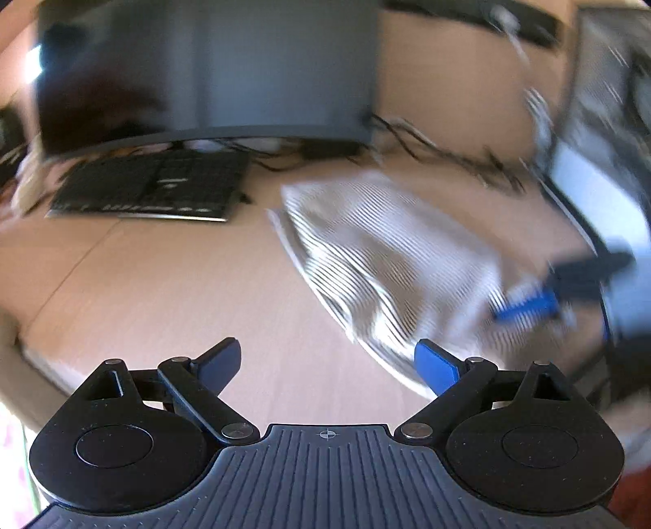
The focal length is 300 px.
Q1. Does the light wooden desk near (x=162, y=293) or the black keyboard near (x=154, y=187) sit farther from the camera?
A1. The black keyboard lies farther out.

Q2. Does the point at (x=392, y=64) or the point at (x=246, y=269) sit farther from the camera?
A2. The point at (x=392, y=64) lies farther out.

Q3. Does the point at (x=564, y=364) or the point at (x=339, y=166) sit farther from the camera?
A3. The point at (x=339, y=166) lies farther out.

